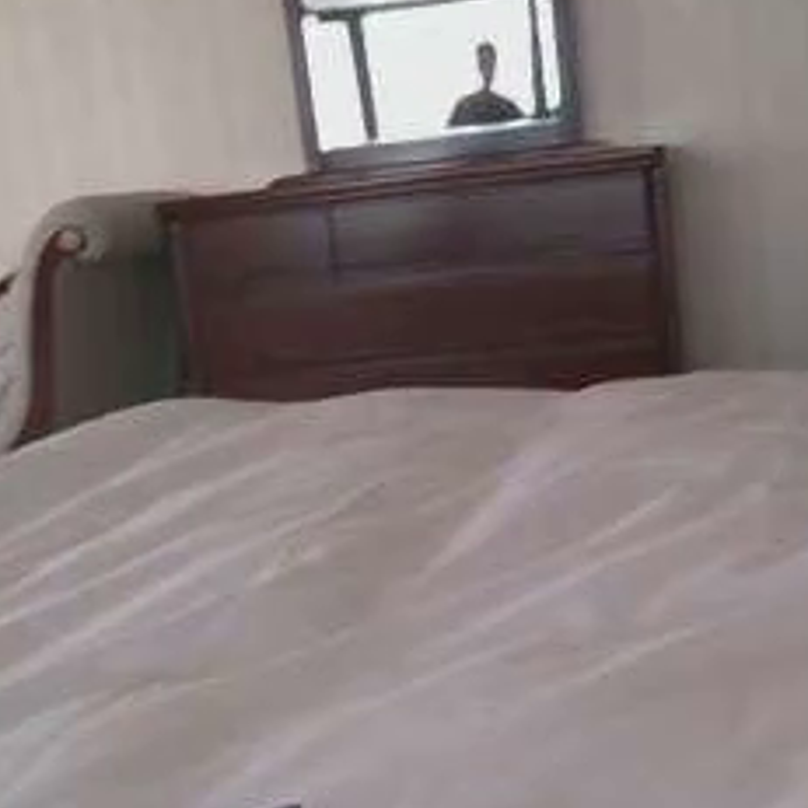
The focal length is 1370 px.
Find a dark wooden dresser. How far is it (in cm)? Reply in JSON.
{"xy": [505, 267], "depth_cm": 303.9}
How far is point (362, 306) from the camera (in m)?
3.105
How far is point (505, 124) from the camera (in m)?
3.404
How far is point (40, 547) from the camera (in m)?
1.049
